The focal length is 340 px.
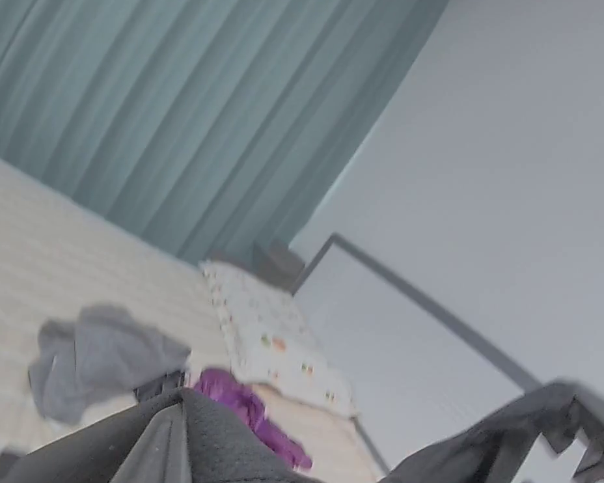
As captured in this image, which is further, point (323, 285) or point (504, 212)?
point (323, 285)

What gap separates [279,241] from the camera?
1848 millimetres

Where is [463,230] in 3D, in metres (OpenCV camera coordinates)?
(0.545, -0.037, 1.135)

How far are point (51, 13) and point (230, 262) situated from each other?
1.451 metres

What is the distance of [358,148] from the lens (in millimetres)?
1837

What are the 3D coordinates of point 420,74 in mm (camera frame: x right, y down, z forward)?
(661, -856, 1704)

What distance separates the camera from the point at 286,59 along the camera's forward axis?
1.510 metres

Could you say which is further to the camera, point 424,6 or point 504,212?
point 424,6

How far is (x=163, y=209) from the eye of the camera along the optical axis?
4.922 ft

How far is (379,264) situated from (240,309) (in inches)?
22.27

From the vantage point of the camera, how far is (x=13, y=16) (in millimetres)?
903

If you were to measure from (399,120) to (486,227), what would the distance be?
82.8 cm

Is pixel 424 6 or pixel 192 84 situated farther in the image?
pixel 424 6

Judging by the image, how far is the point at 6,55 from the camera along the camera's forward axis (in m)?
0.950

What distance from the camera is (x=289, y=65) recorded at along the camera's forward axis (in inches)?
60.06

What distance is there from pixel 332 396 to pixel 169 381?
0.589 meters

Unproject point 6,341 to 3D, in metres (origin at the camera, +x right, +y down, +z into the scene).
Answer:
(-0.437, 0.159, 0.368)

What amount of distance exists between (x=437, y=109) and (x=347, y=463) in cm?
143.6

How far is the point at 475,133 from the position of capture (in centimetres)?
128.1

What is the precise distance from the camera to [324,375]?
989 mm

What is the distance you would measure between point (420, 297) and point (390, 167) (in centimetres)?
69.4
